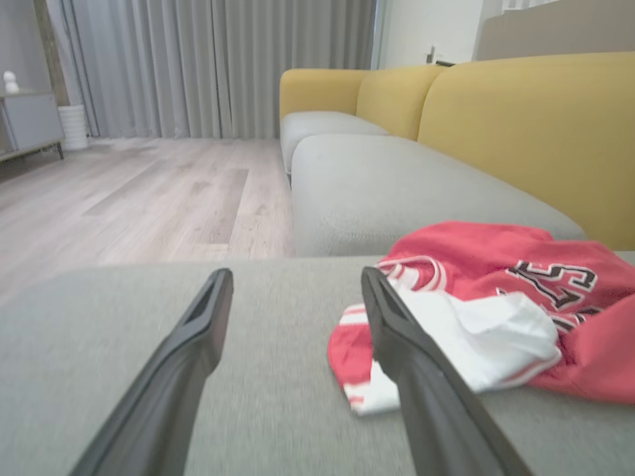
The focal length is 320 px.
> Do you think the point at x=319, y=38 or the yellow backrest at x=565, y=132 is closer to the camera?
The yellow backrest at x=565, y=132
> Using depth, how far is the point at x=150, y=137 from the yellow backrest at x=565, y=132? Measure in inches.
137.1 in
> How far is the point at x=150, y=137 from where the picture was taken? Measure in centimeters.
327.3 cm
